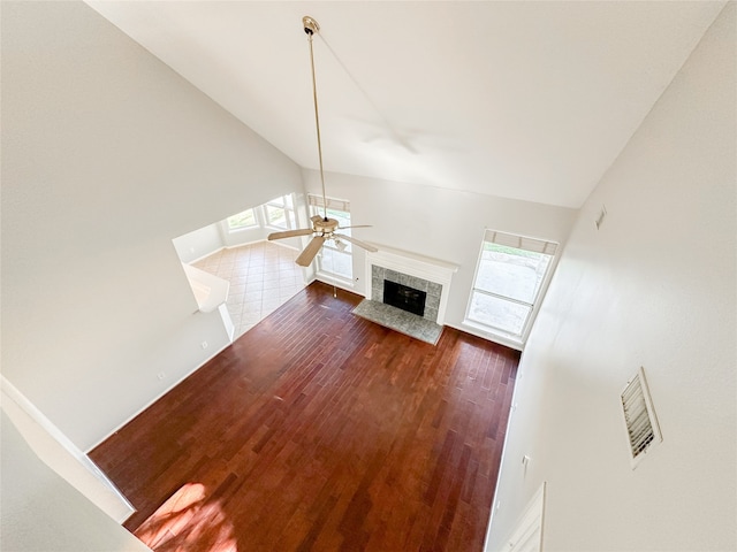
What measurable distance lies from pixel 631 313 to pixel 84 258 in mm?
4714

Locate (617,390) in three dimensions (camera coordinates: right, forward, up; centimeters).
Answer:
(104, 117, -48)

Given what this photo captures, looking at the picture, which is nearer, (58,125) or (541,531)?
(541,531)

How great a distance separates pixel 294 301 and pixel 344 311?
48.1 inches

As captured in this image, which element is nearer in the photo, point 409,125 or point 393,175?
point 409,125

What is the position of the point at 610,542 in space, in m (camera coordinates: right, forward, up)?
(0.79, 0.92, -0.87)

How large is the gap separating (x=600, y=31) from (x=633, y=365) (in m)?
1.66

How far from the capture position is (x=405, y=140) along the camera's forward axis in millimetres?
3234

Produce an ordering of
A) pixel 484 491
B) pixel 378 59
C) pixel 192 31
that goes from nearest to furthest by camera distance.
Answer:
pixel 378 59, pixel 192 31, pixel 484 491

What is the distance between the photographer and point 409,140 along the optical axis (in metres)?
3.20

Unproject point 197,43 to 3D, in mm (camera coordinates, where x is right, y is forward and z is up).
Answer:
(-1642, 2697, 2239)

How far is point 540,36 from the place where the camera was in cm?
157

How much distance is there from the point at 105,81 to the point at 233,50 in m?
1.42

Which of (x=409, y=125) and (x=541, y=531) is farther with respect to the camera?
(x=409, y=125)

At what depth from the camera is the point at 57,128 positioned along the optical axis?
2662 millimetres

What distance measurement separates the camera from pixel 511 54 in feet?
5.71

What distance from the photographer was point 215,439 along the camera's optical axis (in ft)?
12.6

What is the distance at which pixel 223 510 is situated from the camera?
3.19 m

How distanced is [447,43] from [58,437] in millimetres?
4865

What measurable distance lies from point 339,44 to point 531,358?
4.11m

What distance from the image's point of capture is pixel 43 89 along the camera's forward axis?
253cm

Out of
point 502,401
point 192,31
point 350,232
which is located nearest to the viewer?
point 192,31

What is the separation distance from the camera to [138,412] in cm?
412
